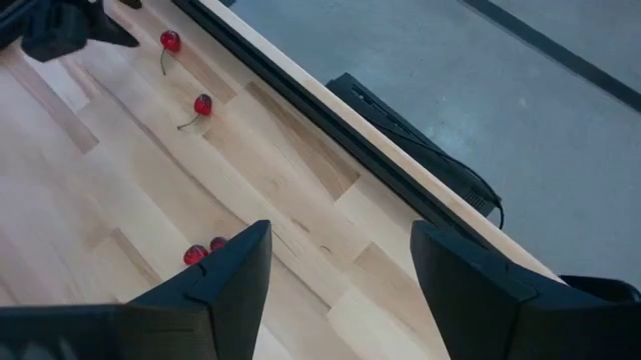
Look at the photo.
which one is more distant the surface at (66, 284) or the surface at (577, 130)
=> The surface at (577, 130).
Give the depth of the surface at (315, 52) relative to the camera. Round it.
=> 1.4 m.
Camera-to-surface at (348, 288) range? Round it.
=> 0.3 m.
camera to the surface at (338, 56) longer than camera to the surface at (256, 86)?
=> Yes.
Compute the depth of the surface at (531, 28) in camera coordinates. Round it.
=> 1.4 m.
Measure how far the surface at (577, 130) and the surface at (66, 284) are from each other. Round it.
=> 1.6 m.
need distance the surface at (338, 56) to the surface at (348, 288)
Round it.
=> 1.2 m.
